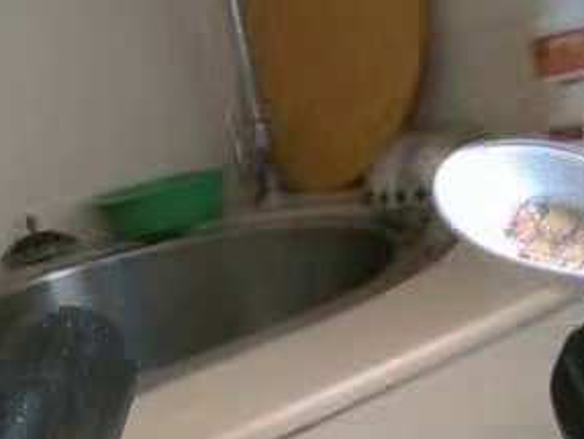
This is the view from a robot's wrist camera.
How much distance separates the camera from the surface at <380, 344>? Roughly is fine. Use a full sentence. The surface at <380, 344> is at a depth of 34cm.
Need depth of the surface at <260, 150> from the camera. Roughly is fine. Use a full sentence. The distance between the lens and the surface at <260, 150> is 85cm.
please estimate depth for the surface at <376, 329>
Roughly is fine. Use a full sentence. The surface at <376, 329> appears at a camera distance of 36cm.
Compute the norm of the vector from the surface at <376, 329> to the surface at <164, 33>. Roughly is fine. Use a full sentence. The segment joining the surface at <376, 329> and the surface at <164, 33> has a length of 60cm.
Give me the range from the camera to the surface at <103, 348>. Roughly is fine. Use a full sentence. The camera is separated from the surface at <103, 348> by 9cm.
